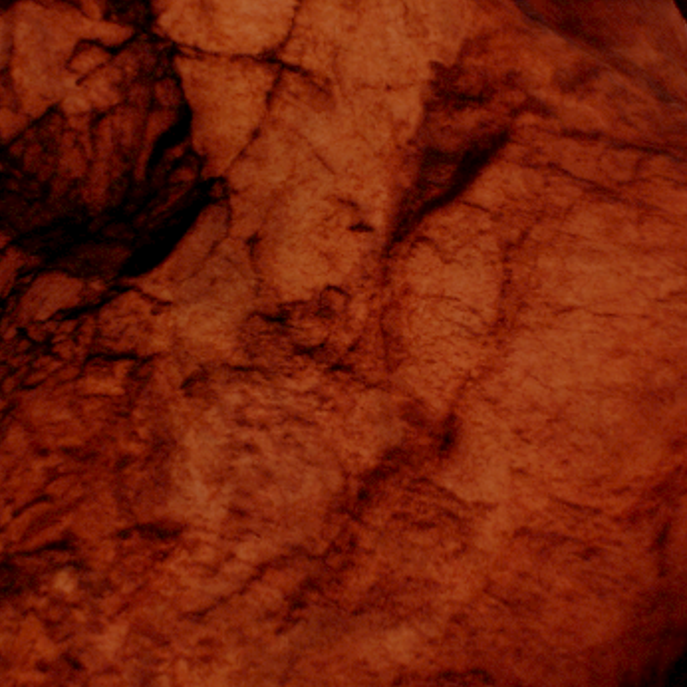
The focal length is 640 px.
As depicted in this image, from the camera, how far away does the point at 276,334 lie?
6.27 metres

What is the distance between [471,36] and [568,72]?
4.19 feet

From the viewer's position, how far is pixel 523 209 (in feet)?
22.5

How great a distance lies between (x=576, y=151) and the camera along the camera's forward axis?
23.6ft

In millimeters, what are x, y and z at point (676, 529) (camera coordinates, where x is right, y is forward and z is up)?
(3488, 6492, -1934)

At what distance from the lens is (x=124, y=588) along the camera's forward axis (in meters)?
5.68

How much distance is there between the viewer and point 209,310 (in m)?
6.46

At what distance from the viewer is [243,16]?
7348 millimetres

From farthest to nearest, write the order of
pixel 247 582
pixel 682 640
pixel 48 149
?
1. pixel 48 149
2. pixel 682 640
3. pixel 247 582

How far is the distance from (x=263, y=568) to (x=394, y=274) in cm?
304

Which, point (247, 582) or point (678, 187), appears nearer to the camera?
point (247, 582)

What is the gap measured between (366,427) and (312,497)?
0.80m

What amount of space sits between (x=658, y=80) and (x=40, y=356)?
8.40 m

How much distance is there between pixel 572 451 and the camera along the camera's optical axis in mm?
6314

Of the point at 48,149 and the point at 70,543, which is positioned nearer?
the point at 70,543

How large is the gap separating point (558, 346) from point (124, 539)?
4.52 m

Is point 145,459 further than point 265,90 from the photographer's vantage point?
No

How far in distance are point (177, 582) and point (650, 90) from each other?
8.07 meters

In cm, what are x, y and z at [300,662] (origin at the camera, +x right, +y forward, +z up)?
(-35, 570, -277)

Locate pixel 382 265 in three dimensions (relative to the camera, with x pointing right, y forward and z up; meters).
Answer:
(0.42, 6.52, 0.82)

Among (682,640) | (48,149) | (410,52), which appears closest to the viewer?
(682,640)

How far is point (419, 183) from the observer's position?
22.7 feet

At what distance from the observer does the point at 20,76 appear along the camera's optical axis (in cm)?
774
